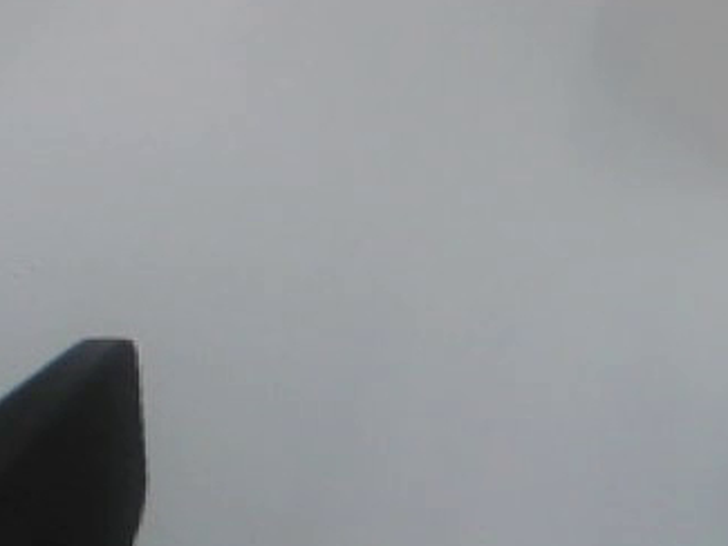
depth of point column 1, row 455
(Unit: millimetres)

95

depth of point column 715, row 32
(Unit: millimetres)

483

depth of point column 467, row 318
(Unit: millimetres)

402

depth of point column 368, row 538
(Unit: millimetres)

361

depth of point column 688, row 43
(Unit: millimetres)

478

